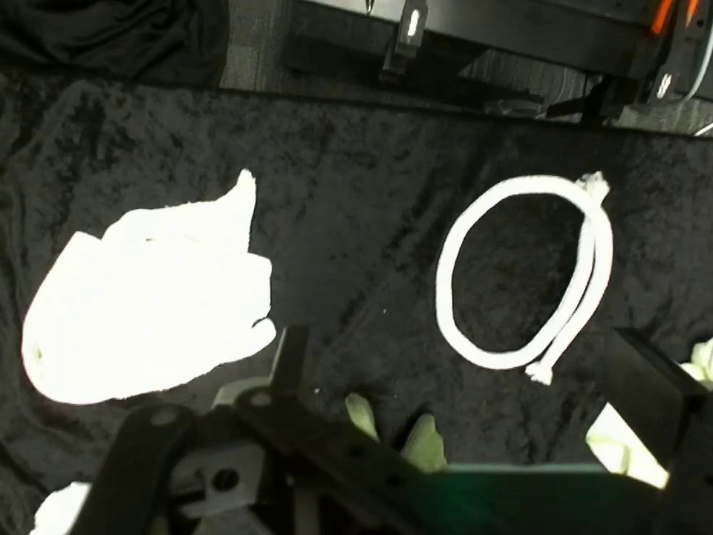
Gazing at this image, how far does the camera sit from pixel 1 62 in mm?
457

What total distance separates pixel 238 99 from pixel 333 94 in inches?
34.60

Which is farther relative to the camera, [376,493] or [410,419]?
[410,419]

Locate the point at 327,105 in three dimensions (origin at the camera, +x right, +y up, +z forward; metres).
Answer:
(-0.025, 0.140, 0.469)

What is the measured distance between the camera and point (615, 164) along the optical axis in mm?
479

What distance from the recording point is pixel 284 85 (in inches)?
51.50

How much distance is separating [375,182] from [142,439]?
1.300 ft

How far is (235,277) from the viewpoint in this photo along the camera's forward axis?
48.2cm

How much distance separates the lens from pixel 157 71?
128.3 centimetres

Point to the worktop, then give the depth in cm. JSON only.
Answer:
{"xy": [355, 122], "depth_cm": 46.9}

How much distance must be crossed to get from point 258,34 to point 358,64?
0.803ft

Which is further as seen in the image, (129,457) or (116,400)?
(116,400)

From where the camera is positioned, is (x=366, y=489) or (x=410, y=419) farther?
(x=410, y=419)

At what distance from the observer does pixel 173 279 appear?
0.477 meters

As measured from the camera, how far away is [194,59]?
4.252 feet

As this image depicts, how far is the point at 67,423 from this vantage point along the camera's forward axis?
505mm

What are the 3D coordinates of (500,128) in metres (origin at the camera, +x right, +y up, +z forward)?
(0.124, 0.120, 0.472)

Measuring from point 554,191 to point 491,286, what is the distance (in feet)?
0.328
